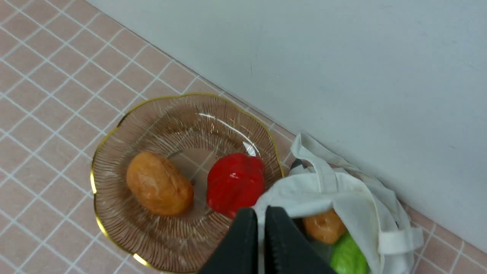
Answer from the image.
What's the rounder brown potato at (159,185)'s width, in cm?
6.2 centimeters
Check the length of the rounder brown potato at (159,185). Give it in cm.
9.3 centimeters
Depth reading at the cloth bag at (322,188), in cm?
39.4 centimeters
